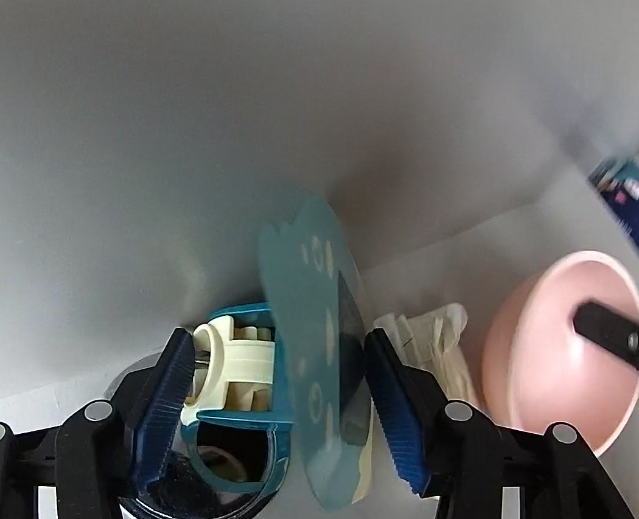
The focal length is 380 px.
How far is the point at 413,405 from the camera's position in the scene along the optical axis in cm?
7.3

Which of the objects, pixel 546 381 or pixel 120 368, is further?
pixel 546 381

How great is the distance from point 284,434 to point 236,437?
16 millimetres

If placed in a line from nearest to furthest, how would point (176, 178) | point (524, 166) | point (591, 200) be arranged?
point (176, 178) → point (524, 166) → point (591, 200)

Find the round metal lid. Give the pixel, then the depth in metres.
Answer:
(181, 516), 0.087 metres

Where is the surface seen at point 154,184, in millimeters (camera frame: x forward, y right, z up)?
(69, -33, 15)

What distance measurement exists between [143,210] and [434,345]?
12.5 centimetres

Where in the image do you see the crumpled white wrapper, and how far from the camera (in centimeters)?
(431, 346), 15.0 centimeters

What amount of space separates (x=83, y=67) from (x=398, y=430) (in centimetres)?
9.0

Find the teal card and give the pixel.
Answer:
(315, 353)

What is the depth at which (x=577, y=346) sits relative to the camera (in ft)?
0.510

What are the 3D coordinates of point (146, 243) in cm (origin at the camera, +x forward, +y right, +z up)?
(8.1, -4.0, 0.4)

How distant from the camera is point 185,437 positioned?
10.3cm

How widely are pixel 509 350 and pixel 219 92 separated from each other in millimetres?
122

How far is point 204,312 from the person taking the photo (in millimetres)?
121

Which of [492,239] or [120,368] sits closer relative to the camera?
[120,368]

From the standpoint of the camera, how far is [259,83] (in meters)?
0.064

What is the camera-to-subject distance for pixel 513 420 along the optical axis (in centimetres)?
11.5

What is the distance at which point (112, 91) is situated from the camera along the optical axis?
4.8 centimetres

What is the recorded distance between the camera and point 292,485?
108 mm
